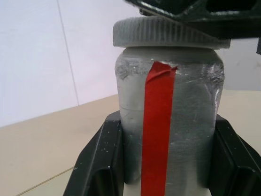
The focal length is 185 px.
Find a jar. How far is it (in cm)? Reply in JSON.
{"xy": [168, 133], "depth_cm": 6.5}
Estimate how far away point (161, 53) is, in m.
0.061
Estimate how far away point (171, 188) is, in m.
0.072
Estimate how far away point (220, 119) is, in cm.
7.9
